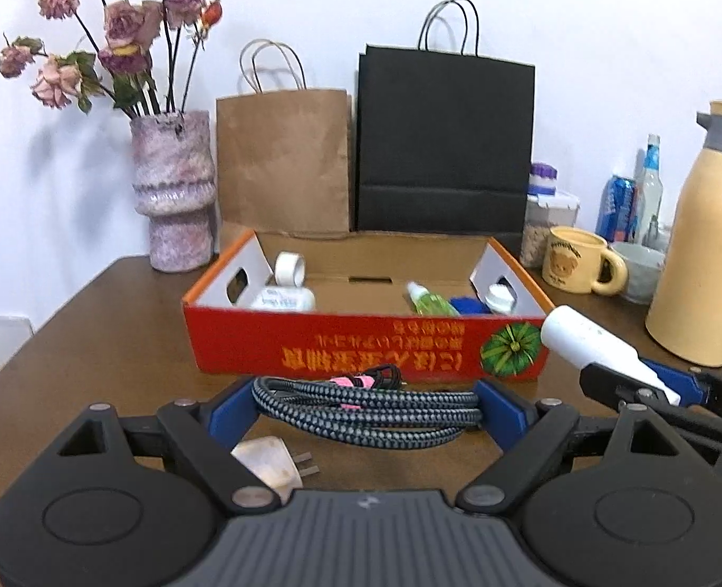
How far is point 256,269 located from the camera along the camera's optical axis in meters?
0.497

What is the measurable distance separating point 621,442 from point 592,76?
0.774 m

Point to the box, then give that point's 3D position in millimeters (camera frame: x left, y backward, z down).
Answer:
[367,350], at (-5, -328, 47)

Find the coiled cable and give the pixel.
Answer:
[372,410]

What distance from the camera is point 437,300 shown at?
1.407ft

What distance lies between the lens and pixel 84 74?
0.413m

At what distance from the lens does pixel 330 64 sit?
554 mm

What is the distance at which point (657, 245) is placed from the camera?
621 mm

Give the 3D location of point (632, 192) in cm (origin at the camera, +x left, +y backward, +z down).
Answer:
(-52.9, -61.7, -19.4)

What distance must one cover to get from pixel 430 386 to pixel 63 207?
2.451ft

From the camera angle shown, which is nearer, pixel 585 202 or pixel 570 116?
pixel 570 116

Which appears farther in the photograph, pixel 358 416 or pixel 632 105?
pixel 632 105

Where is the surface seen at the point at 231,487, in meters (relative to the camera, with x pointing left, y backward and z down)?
(0.023, -0.062, 0.035)

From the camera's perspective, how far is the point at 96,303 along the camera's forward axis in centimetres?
46.1

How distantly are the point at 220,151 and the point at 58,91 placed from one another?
280 mm

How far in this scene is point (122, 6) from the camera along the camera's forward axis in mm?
308

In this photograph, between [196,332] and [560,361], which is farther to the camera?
[560,361]

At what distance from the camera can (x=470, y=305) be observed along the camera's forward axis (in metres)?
0.445

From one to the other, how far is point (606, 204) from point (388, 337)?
0.617m
